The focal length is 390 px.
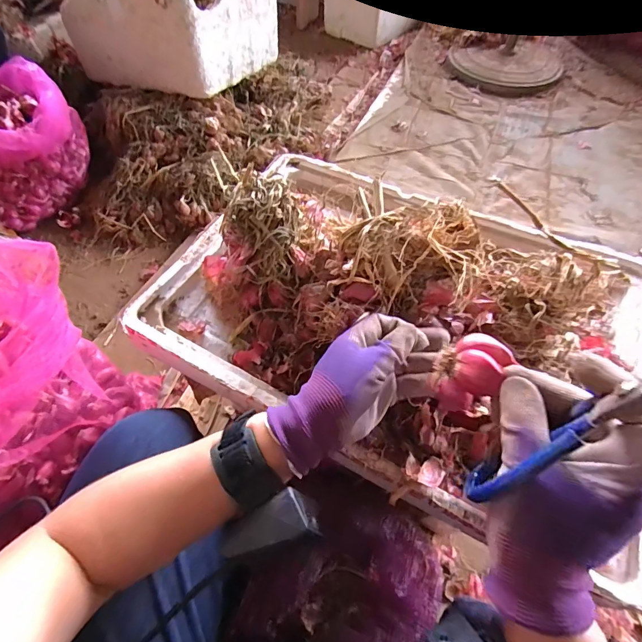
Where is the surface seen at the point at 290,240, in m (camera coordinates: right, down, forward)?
(-0.039, -0.098, 0.464)

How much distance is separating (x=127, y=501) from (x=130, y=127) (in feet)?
3.84

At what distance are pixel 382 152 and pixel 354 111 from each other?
293 millimetres

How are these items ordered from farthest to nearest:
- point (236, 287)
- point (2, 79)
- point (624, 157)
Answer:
point (624, 157) → point (2, 79) → point (236, 287)

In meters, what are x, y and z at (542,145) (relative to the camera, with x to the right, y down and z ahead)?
(0.722, -0.580, 1.321)

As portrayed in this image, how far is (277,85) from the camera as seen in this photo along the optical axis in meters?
1.34

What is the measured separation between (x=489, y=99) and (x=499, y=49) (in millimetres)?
282

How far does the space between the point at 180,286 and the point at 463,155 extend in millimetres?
1112

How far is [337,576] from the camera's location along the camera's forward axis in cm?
52.7

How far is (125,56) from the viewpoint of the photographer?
1190 millimetres

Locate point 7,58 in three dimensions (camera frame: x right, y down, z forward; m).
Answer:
(-0.925, -0.771, 1.041)

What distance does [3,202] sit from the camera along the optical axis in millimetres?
1012

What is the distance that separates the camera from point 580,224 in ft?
3.71

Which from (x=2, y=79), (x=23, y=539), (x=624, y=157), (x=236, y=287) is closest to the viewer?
(x=23, y=539)

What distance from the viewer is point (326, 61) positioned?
1666 millimetres

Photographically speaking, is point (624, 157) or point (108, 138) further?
point (624, 157)

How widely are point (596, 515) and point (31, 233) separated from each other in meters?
1.33

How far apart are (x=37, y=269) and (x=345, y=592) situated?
1.727 ft

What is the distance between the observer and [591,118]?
4.634ft

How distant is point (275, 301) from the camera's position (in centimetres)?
47.3

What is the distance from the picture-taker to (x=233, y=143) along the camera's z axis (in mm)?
1172

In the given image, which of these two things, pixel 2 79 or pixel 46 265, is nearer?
pixel 46 265
